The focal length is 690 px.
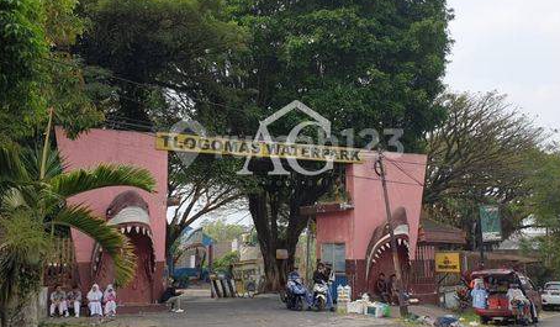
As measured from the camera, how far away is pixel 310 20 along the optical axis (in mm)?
26059

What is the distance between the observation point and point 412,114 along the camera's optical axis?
28.2m

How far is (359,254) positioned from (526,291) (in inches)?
236

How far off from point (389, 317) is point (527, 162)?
16.2 metres

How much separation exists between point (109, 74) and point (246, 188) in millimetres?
8206

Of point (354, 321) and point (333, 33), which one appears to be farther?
point (333, 33)

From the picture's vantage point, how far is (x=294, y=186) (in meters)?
30.8

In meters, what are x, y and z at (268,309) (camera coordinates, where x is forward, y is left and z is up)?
(23.74, 0.40, -4.98)

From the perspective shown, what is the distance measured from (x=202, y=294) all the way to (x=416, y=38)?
19.0 metres

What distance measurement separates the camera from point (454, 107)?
3544 cm

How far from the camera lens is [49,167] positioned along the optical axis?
1100 cm

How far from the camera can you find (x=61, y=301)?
64.1 feet

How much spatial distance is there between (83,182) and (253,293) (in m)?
23.1

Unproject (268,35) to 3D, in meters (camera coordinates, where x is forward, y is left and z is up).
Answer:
(26.67, 0.45, 5.00)

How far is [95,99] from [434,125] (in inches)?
552

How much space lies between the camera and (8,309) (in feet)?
33.5

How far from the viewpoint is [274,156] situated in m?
24.4

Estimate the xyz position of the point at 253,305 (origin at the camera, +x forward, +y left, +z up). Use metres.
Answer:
(25.50, 0.97, -5.21)

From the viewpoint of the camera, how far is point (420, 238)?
91.7 ft

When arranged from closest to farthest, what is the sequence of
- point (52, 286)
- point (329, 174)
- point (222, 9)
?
point (52, 286)
point (222, 9)
point (329, 174)

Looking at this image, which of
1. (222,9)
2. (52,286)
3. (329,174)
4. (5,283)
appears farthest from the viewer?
(329,174)

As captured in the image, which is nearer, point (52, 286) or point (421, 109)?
point (52, 286)
